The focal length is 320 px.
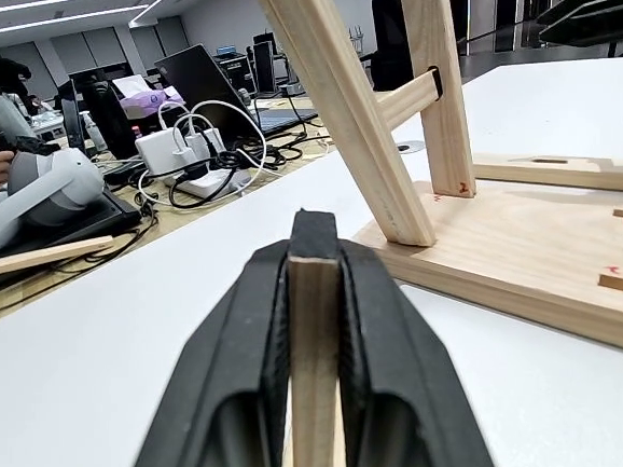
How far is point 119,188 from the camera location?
0.658 m

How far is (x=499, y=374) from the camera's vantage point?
178 millimetres

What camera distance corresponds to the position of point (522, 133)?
1.573 ft

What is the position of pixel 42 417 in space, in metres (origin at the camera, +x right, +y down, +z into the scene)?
(-0.181, 0.125, 0.218)

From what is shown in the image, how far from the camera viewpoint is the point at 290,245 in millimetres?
81

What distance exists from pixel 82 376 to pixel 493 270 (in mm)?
304

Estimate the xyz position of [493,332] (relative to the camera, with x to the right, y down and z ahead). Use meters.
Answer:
(0.114, 0.062, 0.201)

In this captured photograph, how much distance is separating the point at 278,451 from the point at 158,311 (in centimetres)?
26.6

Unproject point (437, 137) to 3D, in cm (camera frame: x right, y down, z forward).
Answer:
(11.5, -8.8, 29.7)

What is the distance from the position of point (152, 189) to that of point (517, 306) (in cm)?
62.8

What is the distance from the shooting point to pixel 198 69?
79.4 centimetres

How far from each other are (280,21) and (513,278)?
20.4cm

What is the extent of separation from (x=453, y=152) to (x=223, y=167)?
359 millimetres

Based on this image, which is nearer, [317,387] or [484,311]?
[317,387]

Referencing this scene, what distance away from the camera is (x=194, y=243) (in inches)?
15.42

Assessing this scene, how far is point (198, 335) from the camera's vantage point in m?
0.062

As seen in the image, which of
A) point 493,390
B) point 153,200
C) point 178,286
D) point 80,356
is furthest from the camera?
point 153,200

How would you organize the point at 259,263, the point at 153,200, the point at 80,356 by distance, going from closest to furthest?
the point at 259,263 < the point at 80,356 < the point at 153,200

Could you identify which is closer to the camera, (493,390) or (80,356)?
(493,390)

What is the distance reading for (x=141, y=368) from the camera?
0.785ft

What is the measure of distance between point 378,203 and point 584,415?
161mm

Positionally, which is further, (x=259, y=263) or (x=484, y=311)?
(x=484, y=311)

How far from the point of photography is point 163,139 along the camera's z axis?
1.848ft
